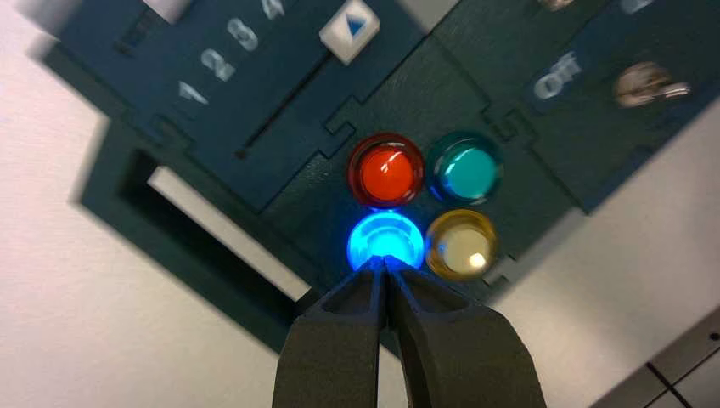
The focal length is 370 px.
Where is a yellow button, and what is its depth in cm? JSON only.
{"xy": [461, 243], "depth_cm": 15.6}
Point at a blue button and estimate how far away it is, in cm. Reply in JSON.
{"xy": [385, 242], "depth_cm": 15.2}
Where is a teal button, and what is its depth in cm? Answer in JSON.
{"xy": [464, 168], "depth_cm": 14.6}
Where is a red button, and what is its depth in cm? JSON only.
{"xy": [385, 170], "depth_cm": 14.4}
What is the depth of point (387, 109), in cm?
14.7
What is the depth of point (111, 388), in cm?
26.8
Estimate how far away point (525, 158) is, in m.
0.156
